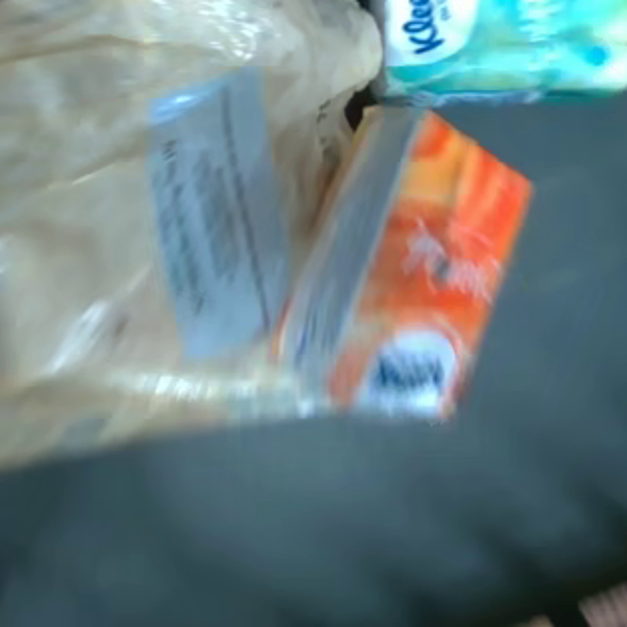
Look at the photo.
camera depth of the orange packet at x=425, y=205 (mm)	167
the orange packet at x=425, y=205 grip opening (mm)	50
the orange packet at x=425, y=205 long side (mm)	78
